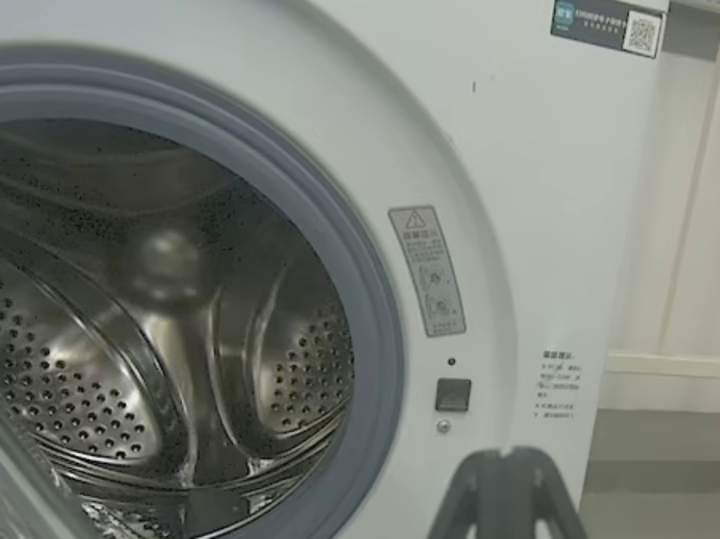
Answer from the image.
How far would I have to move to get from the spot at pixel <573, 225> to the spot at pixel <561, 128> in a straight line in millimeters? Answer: 57 millimeters
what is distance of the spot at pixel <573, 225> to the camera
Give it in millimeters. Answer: 452 millimeters
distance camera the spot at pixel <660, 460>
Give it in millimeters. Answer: 1296 millimeters
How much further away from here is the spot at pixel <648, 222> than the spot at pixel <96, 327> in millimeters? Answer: 549 millimeters
